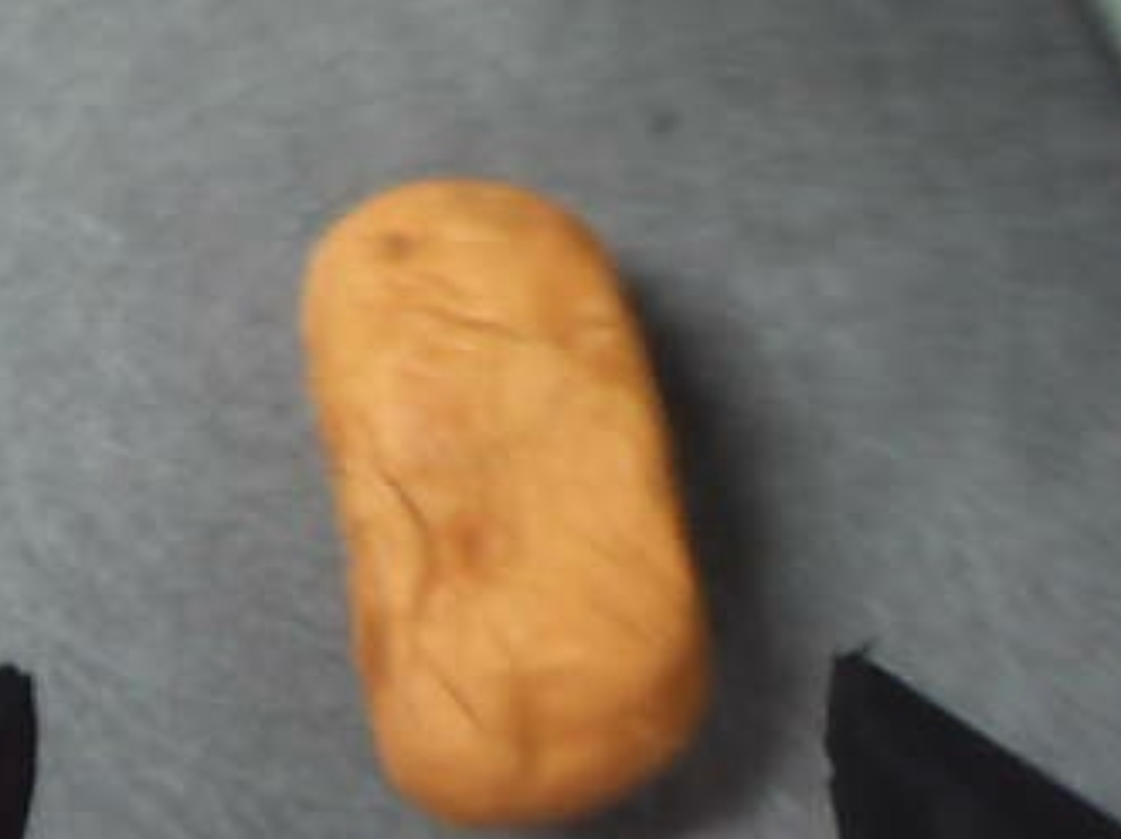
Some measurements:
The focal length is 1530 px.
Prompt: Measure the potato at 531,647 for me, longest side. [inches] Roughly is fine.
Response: 3 in

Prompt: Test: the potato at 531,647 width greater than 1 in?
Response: yes

